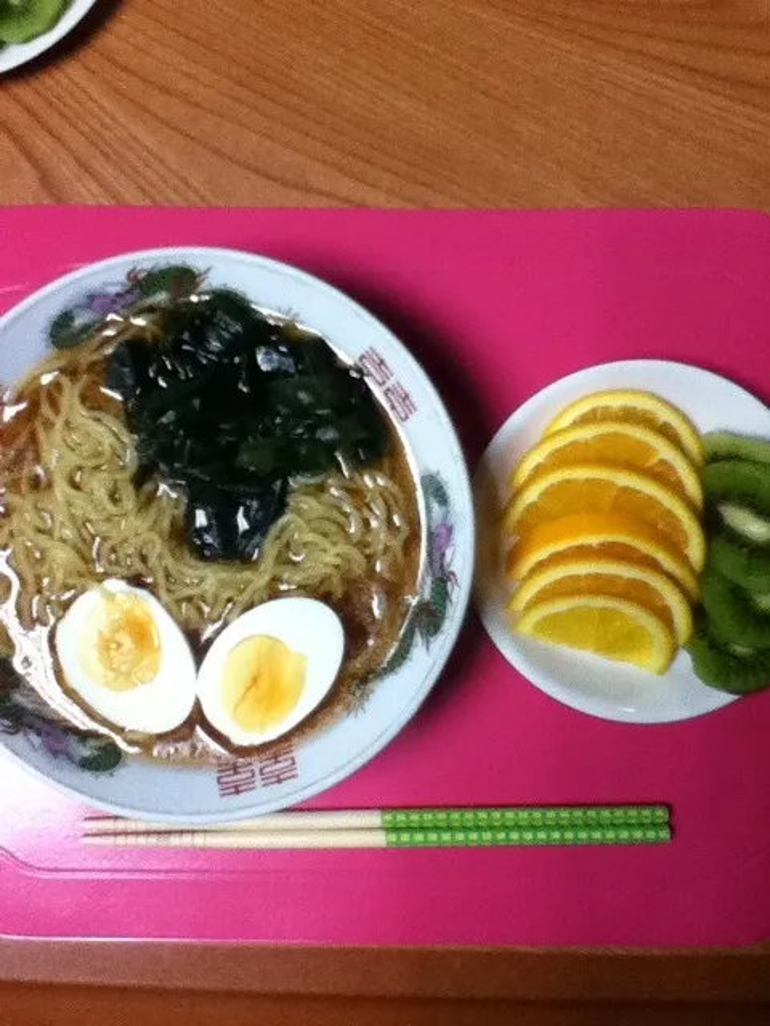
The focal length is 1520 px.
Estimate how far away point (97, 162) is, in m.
0.590
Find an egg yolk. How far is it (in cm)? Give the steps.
Position in the image: (121, 643)
Endpoints: (121, 595), (121, 690)
Apparent size = 690 - 595 = 95 px
True size: about 3.5 cm
Depth = focal length * true size / apparent size = 1520 * 3.5 / 95 = 56.0 cm
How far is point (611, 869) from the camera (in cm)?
57.5
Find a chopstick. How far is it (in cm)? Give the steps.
Position in the image: (405, 829)
Endpoints: (82, 839), (669, 824)
Apparent size = sqrt((669 - 82)^2 + (839 - 824)^2) = 587 px
True size: about 21.9 cm
Depth = focal length * true size / apparent size = 1520 * 21.9 / 587 = 56.7 cm
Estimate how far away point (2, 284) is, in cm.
58.8
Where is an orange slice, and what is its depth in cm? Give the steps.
Position in the image: (607, 500)
Endpoints: (520, 491), (697, 518)
Apparent size = sqrt((697 - 520)^2 + (518 - 491)^2) = 179 px
True size: about 6.5 cm
Depth = focal length * true size / apparent size = 1520 * 6.5 / 179 = 55.2 cm
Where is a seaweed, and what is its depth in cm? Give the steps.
Position in the image: (238, 416)
Endpoints: (119, 345), (360, 464)
Apparent size = sqrt((360 - 119)^2 + (464 - 345)^2) = 269 px
True size: about 9.7 cm
Depth = focal length * true size / apparent size = 1520 * 9.7 / 269 = 54.8 cm
